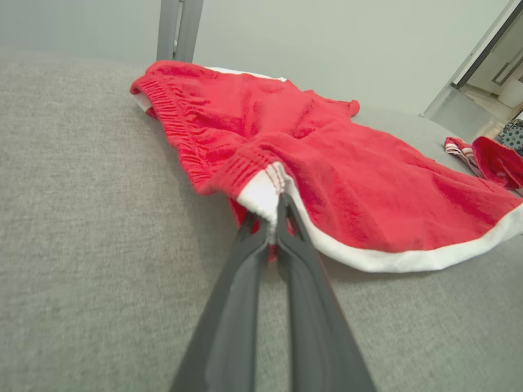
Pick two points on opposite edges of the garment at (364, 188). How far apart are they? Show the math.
Real size ≈ 31.0 cm
Edge pixels: (130, 92), (498, 243)
Size in pixels = √((498 - 130)² + (243 - 92)²) = 398 px
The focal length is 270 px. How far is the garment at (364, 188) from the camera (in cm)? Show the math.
Depth = focal length · real size / size in pixels = 270 · 31.0 / 398 = 21.0 cm
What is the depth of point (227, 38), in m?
0.595
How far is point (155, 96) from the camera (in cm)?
19.0
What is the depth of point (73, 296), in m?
0.107
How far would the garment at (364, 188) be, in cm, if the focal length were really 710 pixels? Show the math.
Depth = focal length · real size / size in pixels = 710 · 31.0 / 398 = 55.3 cm
